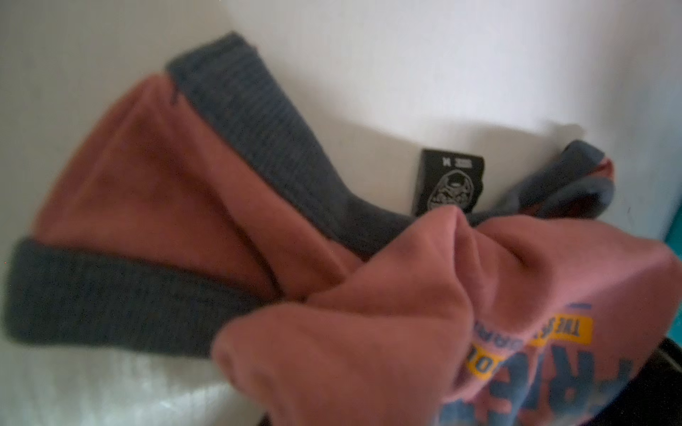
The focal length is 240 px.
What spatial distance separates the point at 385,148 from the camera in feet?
0.292

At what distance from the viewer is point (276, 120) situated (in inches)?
2.62

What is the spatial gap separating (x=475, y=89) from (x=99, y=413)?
167 millimetres

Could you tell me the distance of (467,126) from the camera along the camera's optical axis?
0.339ft

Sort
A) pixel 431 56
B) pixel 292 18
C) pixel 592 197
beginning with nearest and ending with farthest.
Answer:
1. pixel 292 18
2. pixel 431 56
3. pixel 592 197

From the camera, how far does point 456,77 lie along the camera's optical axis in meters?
0.093

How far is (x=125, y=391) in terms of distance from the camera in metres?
0.070

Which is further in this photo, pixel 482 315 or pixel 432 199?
pixel 432 199

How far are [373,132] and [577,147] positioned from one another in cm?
11.8

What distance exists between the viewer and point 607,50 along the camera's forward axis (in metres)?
0.135

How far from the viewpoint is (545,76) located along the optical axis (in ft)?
0.383

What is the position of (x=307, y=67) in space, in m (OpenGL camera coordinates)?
(-0.010, 0.040, -0.071)

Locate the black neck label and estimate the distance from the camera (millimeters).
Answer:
(448,187), 106 millimeters

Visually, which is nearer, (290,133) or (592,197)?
(290,133)

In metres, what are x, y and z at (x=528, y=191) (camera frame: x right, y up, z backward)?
(0.099, 0.010, -0.124)

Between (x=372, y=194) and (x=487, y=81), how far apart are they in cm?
6.9

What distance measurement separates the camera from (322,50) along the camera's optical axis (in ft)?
0.234

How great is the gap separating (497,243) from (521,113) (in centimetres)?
7.0
